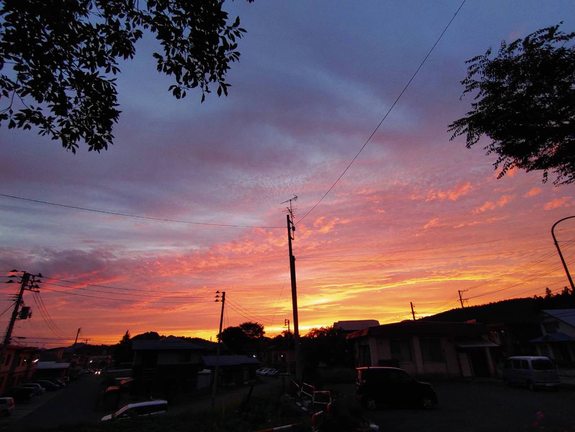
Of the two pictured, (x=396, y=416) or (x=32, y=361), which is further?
(x=32, y=361)

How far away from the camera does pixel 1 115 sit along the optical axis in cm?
488

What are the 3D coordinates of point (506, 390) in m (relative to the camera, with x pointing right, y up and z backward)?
(12.95, -10.29, -17.39)

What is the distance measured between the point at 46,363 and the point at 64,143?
84.7 metres

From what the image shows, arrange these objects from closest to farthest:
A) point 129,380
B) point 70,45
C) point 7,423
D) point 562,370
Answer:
point 70,45, point 7,423, point 562,370, point 129,380

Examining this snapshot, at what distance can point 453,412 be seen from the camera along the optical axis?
1228 cm

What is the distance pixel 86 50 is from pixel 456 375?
2969 cm

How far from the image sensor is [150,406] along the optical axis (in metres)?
16.6

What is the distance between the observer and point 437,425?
1049 cm

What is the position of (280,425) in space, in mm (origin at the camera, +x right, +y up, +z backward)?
(-227, -6386, -9000)

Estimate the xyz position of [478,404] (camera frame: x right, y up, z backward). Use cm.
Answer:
(877, -867, -1352)

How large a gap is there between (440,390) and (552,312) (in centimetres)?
3579

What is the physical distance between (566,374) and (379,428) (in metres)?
26.6

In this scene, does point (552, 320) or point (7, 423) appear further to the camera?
point (552, 320)

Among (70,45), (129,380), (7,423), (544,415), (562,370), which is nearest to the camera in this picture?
(70,45)

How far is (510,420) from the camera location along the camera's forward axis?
1051cm

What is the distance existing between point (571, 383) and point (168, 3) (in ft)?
92.9

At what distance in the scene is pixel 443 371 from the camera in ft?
77.7

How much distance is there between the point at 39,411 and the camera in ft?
94.4

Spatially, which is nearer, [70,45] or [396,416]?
[70,45]

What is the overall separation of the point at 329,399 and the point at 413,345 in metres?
15.3

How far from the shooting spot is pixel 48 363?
66.1m

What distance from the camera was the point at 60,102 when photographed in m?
5.50
